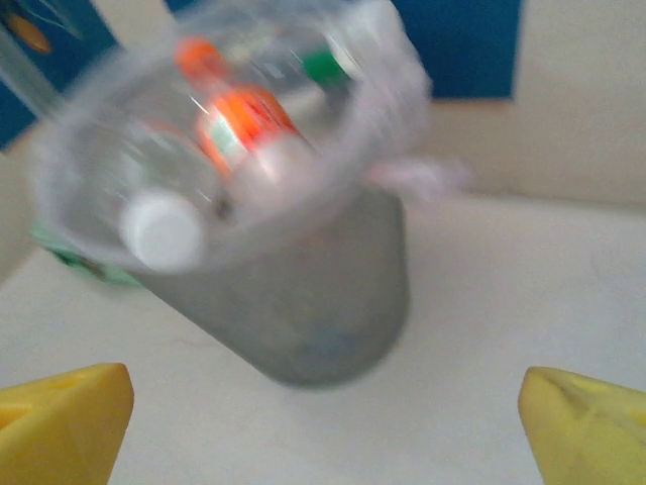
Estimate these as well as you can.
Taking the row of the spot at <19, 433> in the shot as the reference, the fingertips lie above it.
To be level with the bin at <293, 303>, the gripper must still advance 152 mm.
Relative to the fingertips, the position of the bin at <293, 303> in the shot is higher.
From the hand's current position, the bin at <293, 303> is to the left.
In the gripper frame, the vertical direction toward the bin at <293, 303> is down.
